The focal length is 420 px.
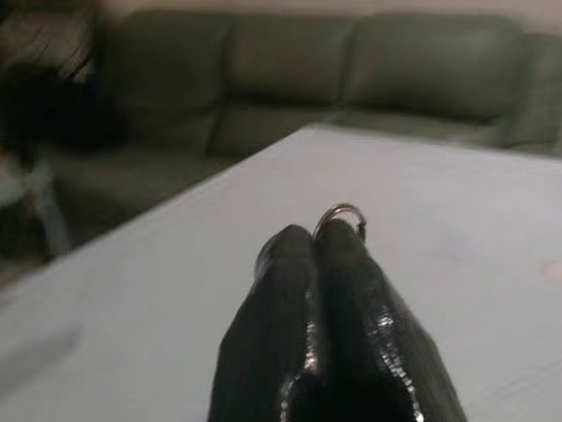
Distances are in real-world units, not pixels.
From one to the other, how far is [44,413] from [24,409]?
11 mm

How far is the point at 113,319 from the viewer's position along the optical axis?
265 mm

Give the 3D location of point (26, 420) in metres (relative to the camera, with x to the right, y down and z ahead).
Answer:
(-0.119, 0.098, 0.195)

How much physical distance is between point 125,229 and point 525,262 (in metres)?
0.349

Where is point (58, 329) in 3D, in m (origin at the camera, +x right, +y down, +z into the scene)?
(-0.136, 0.072, 0.254)

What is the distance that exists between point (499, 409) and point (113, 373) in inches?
7.94

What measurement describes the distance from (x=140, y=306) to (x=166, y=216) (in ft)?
0.472

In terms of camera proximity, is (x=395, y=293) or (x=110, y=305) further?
(x=110, y=305)

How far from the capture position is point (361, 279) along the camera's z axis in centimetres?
6.8

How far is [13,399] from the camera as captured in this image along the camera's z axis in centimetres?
20.6

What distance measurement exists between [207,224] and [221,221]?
1.4 cm

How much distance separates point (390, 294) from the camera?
0.067 m

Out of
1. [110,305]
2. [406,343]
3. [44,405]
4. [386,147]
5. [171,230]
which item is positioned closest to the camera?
[406,343]

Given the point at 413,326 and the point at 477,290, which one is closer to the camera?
the point at 413,326

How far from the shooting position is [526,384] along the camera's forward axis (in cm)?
22.7

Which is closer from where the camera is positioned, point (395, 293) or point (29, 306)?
point (395, 293)

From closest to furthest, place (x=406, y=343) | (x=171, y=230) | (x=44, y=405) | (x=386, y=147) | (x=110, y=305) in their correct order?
(x=406, y=343), (x=44, y=405), (x=110, y=305), (x=171, y=230), (x=386, y=147)

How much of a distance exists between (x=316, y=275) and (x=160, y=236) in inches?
12.67

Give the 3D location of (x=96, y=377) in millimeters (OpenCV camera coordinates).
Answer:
(-98, 88, 221)

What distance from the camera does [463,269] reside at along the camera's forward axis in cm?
33.7

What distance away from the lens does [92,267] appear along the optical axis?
0.320 m

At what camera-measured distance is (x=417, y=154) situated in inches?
32.72

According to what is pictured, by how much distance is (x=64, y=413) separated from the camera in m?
0.199
